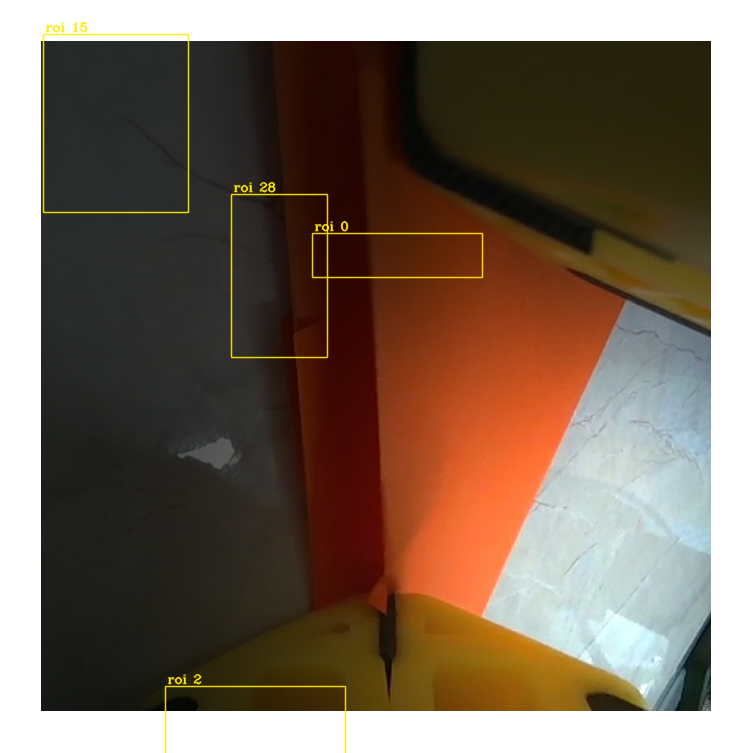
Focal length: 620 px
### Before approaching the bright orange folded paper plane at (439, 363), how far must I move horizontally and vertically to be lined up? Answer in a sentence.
To face the bright orange folded paper plane at (439, 363) head-on, the hand should translate 0.007 m right and 0.037 m up.

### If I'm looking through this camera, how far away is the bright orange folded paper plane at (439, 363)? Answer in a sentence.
From the viewpoint of this photo, the bright orange folded paper plane at (439, 363) is 0.089 m away.

